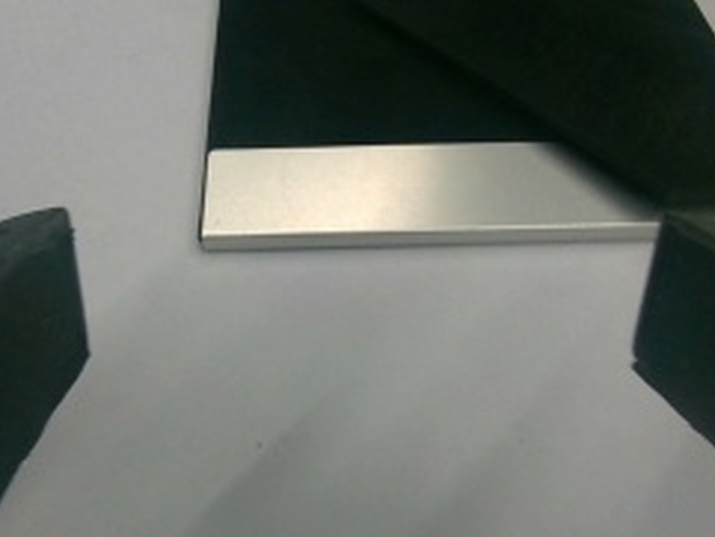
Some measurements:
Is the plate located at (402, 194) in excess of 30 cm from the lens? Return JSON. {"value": false}
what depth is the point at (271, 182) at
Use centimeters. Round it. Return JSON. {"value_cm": 18}
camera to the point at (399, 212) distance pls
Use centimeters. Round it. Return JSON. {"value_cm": 18}
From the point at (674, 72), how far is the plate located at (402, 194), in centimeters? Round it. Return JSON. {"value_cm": 10}
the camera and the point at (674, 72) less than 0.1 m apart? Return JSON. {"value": false}
